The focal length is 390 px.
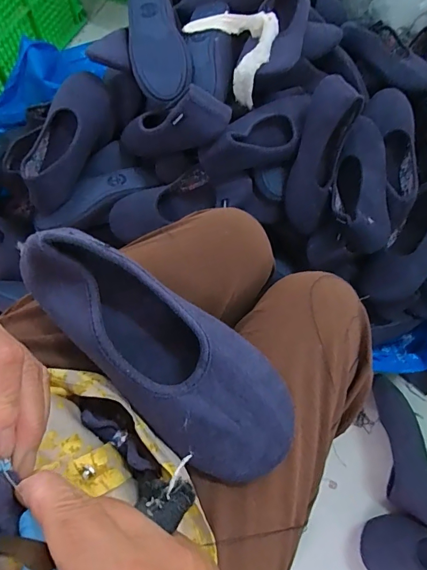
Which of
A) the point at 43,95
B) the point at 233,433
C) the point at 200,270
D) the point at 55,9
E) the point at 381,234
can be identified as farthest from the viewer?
the point at 55,9

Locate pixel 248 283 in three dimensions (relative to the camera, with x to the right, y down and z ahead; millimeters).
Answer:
(35, -1, 395)

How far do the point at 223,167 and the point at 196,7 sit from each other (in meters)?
0.343

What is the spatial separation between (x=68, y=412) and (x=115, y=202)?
1.591ft

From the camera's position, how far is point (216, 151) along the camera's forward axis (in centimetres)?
62.5

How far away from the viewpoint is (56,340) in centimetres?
33.1

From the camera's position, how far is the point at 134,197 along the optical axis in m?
0.711

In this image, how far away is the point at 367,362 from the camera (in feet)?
1.246

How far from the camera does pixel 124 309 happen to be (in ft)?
1.074

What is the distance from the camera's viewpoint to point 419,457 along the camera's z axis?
2.218ft

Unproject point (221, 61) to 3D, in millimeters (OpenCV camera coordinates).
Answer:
(14, -396, 696)

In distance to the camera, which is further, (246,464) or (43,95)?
(43,95)

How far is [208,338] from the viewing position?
0.957 feet

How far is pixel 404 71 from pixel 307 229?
442 mm

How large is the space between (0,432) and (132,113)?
27.19 inches

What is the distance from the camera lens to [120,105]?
73.4 cm

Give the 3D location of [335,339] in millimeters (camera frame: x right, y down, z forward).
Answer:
(104, 47, 336)

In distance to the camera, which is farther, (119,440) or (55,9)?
(55,9)

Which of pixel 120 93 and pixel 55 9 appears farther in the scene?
pixel 55 9

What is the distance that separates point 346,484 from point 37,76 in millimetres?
1131

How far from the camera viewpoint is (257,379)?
0.289m

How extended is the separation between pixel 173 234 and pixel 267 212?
388 millimetres

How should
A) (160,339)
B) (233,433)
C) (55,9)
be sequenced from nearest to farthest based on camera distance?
(233,433) → (160,339) → (55,9)
